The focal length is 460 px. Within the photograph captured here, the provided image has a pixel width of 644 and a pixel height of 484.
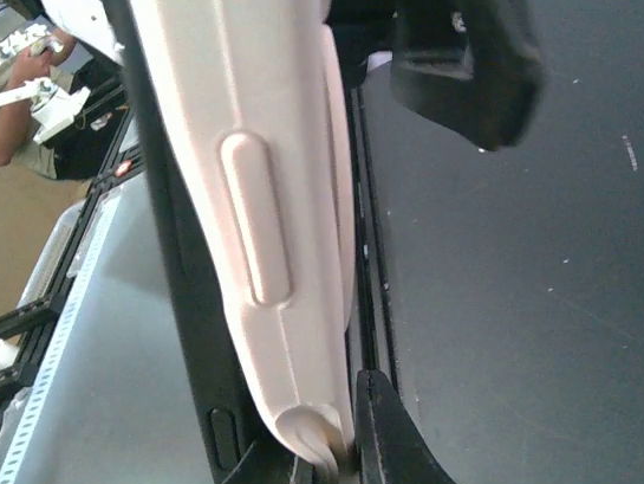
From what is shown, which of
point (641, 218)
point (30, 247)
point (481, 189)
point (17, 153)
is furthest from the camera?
point (30, 247)

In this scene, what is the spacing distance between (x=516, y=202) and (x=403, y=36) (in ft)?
1.020

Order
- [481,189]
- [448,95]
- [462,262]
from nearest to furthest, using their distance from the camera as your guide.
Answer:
[448,95] → [462,262] → [481,189]

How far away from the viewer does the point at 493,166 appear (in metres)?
0.450

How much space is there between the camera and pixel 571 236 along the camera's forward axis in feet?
1.204

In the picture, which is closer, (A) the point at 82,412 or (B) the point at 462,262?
(B) the point at 462,262

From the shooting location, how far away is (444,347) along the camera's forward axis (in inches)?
14.56

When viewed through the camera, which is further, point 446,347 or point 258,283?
point 446,347

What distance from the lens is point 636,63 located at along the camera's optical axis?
431mm

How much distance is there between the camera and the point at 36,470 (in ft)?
1.776

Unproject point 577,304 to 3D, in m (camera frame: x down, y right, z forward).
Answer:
(0.046, 0.186, 0.335)

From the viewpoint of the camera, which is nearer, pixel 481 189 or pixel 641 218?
pixel 641 218

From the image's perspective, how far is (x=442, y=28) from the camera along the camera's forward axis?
123 millimetres

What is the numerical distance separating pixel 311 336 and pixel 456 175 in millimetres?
438

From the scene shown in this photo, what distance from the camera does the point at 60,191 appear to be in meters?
1.674

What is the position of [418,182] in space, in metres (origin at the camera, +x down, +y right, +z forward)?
(-0.063, 0.103, 0.489)

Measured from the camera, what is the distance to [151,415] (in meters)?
0.493

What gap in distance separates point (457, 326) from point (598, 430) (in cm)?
11.9

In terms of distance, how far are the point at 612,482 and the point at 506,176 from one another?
0.261 metres

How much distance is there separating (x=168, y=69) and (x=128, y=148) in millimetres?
1051

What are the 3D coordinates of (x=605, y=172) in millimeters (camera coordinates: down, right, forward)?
(-58, 238, 384)

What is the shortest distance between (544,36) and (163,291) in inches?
22.06

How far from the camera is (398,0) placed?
0.145m
